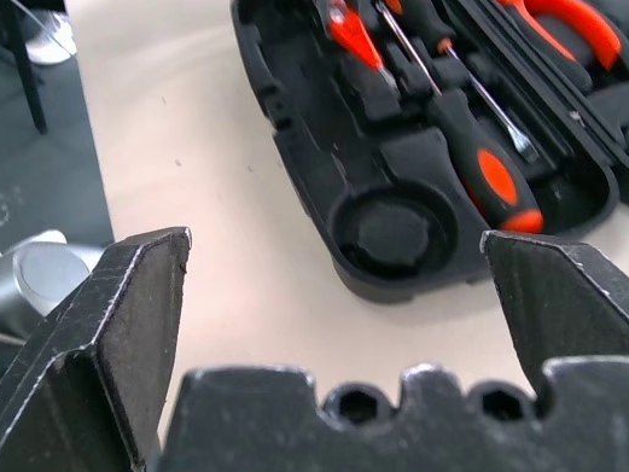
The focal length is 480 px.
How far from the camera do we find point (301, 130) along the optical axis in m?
0.248

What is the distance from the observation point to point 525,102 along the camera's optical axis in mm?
255

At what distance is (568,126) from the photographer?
237 millimetres

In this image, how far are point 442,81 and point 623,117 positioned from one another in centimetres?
9.3

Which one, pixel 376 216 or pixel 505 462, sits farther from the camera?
pixel 376 216

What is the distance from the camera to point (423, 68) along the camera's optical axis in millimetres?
276

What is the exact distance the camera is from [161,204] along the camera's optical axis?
0.263m

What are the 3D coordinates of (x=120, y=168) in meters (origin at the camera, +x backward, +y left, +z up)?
(-0.277, 0.114, 0.040)

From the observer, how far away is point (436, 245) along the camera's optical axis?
0.220 m

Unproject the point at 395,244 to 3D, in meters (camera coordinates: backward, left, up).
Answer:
(-0.222, -0.038, -0.004)

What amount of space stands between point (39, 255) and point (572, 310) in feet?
1.334

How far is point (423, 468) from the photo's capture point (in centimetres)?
4.4

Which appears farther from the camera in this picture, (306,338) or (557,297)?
(306,338)

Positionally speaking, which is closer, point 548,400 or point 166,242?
point 548,400

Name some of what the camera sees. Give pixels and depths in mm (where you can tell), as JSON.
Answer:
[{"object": "pale counter", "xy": [179, 123], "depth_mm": 293}, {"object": "open case", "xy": [289, 75]}]

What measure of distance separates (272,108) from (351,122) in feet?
0.159

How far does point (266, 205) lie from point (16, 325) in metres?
0.236

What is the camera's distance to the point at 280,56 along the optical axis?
1.006ft
